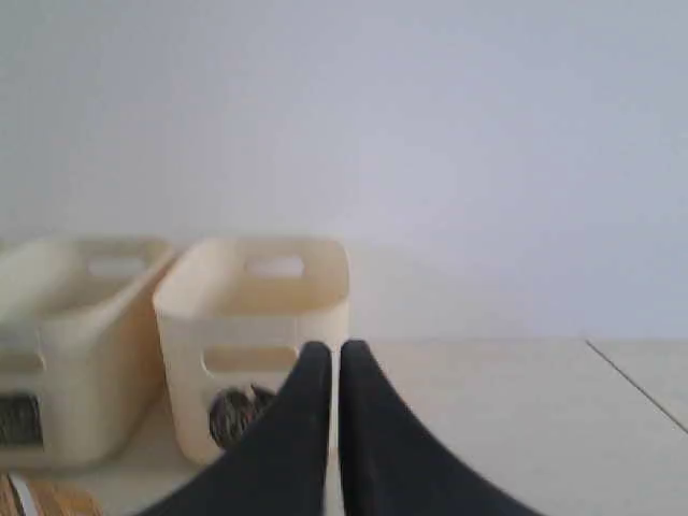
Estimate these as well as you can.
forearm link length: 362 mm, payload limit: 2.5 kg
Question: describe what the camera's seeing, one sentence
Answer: Two cream bins with cut-out handles sit side by side on a pale surface in front of a plain wall, with dark gripper fingers in the foreground and a brown striped object partly in view at the bottom left.

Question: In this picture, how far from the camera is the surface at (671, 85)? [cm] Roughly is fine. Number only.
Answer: 62

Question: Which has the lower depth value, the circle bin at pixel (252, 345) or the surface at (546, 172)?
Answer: circle bin at pixel (252, 345)

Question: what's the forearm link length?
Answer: 362 mm

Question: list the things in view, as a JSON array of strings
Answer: ["cream bin with dark square patch", "cream bin with dark round patch", "brown striped object", "pale surface", "plain wall", "dark gripper fingers"]

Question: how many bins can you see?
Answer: There are two bins.

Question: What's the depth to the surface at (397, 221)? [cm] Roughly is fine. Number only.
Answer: 66

